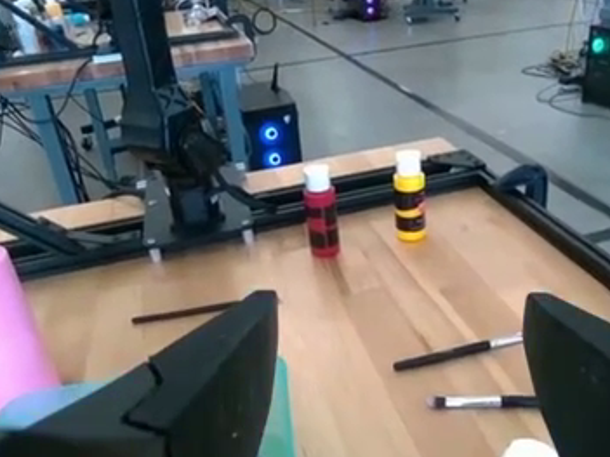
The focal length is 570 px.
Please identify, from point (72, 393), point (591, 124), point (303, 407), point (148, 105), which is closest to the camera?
point (72, 393)

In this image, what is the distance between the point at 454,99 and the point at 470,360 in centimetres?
354.7

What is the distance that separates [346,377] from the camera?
458 millimetres

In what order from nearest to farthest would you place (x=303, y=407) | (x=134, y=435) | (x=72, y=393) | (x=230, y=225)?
(x=134, y=435)
(x=72, y=393)
(x=303, y=407)
(x=230, y=225)

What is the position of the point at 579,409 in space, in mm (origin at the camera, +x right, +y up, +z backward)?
(42, -27, -82)

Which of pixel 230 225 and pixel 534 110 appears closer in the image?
pixel 230 225

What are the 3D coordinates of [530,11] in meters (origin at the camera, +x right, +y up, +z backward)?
(2.341, 2.252, -5.605)

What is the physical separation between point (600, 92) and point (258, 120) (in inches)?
88.99

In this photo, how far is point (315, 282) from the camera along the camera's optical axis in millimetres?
584

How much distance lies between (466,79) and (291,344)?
4007 millimetres

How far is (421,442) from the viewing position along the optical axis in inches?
15.47

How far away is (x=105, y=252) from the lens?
66.1 cm

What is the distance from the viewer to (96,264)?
664 mm

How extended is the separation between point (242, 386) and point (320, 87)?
4.410m

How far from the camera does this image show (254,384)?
0.293 feet

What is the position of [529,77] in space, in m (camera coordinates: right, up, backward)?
(1.646, 1.111, -3.987)

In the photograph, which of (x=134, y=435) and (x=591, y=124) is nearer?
(x=134, y=435)

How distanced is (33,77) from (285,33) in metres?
4.776

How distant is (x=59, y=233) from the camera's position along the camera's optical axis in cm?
64.7

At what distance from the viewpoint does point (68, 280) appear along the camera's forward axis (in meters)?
0.646

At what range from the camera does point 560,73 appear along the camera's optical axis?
3884 millimetres

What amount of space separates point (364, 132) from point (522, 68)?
1.718 metres
